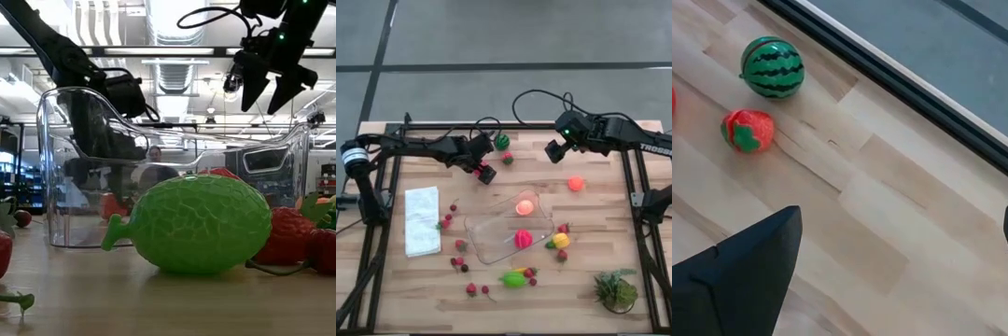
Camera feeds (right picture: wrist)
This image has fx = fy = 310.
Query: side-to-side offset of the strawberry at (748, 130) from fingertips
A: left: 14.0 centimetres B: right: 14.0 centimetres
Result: A
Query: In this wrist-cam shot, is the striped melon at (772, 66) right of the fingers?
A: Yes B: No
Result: B
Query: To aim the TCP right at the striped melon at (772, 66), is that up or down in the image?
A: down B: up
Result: B
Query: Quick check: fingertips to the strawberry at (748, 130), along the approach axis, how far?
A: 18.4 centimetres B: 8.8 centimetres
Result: A
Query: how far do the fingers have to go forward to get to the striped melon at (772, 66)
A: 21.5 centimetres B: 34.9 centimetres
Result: A
